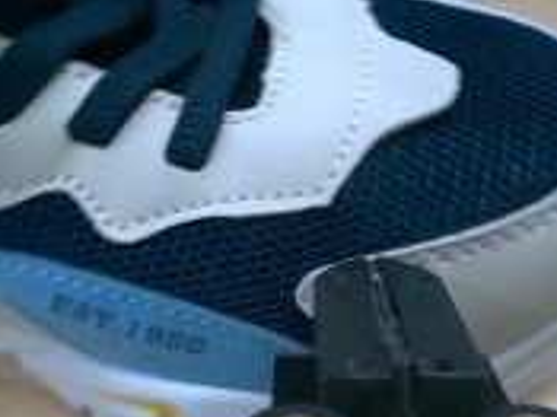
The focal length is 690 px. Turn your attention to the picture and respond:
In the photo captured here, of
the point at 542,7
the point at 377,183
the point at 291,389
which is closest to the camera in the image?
the point at 291,389

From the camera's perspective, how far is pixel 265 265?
11.8 cm

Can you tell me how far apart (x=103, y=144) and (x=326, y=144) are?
38 millimetres

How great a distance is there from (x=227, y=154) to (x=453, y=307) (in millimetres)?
51

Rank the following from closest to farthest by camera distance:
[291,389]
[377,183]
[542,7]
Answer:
[291,389]
[377,183]
[542,7]

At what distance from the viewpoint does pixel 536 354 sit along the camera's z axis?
0.407 feet

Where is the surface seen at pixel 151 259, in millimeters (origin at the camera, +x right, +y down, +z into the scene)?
(-22, 9, 120)

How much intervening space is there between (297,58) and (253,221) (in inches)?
1.26

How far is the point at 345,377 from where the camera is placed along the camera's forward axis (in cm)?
7.3

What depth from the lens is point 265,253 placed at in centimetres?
11.9

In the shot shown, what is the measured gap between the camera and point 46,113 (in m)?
0.124

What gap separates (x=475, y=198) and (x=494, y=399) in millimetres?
45

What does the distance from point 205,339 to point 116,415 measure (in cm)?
3.1

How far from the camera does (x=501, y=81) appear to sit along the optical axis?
128 mm

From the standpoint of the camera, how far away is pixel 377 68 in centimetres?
12.9

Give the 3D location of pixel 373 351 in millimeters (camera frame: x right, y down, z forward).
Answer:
(11, 16, 78)

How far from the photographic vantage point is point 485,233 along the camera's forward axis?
0.360 ft

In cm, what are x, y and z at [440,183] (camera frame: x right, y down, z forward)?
(2.8, -0.4, 11.8)

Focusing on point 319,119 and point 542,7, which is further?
point 542,7

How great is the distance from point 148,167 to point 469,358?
0.220 ft

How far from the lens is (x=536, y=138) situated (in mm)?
122

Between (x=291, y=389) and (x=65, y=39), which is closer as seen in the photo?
(x=291, y=389)
